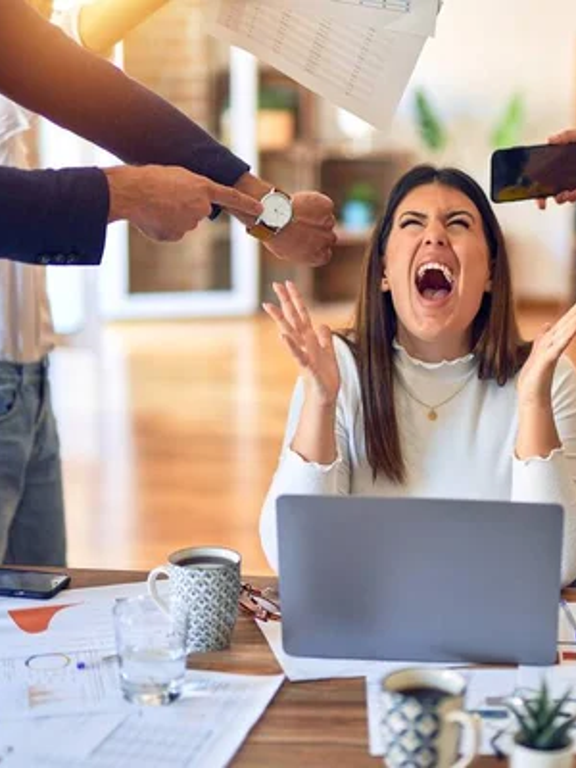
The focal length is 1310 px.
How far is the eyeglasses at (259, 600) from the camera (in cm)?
168.5
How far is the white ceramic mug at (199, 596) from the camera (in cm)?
154.0
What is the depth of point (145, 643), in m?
1.42
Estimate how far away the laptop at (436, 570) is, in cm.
149.0
